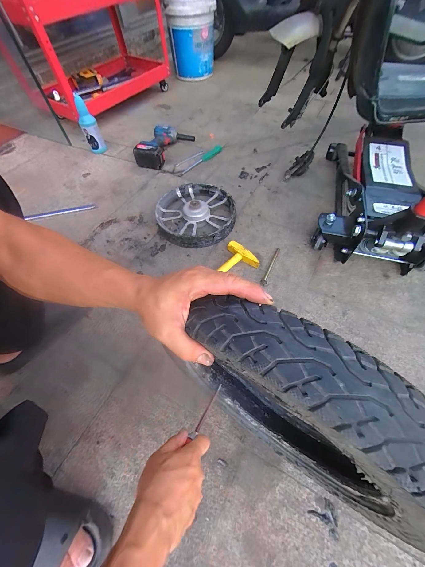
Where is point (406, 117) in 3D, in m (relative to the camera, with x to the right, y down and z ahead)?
(0.500, -0.428, 0.575)

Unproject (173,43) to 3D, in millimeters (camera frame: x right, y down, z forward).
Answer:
(-223, -1380, 1281)

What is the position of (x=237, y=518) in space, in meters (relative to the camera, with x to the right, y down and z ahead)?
(0.043, 0.399, 0.379)

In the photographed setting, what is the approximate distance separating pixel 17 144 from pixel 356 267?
1496mm

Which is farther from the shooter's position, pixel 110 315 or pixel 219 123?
pixel 219 123

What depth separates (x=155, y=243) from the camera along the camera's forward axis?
72.1cm

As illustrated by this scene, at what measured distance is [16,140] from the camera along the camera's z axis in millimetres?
1040

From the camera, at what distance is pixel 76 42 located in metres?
1.225

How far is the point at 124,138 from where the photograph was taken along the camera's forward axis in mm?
1064

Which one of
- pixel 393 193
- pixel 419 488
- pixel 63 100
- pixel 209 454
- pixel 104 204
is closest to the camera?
pixel 419 488

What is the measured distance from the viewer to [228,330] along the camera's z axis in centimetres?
19.1

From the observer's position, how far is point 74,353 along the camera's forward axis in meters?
0.539

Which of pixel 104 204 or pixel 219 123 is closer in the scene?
pixel 104 204

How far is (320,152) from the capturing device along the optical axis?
35.44 inches

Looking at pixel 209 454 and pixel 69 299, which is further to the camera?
pixel 209 454

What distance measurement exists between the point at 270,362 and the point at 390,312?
1.819 ft

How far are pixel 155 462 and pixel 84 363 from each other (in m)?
0.335

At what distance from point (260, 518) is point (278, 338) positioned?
0.412 meters

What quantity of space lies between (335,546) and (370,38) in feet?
3.305

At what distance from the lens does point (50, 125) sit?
3.459 feet

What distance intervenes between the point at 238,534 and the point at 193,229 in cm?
71.3

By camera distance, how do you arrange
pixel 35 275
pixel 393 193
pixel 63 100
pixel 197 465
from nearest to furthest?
pixel 35 275, pixel 197 465, pixel 393 193, pixel 63 100

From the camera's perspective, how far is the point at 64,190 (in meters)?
0.873
